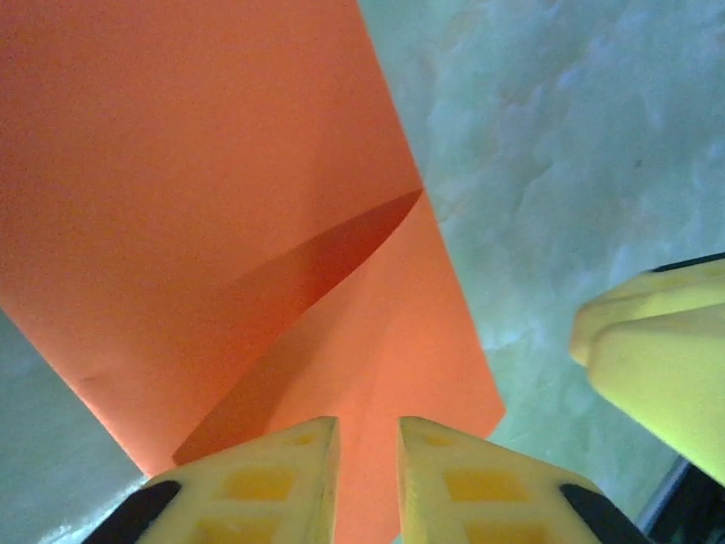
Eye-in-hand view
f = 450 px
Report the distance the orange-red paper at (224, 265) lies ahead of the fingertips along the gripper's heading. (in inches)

0.7 in along the approach axis.

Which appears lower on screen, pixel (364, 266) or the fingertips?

The fingertips are lower in the image.

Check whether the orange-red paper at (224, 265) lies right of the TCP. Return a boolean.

False

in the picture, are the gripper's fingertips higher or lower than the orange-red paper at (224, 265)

The gripper's fingertips are lower in the picture.

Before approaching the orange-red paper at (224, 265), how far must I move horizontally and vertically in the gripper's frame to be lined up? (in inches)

The gripper should go 1.3 in to the left and 1.0 in up.

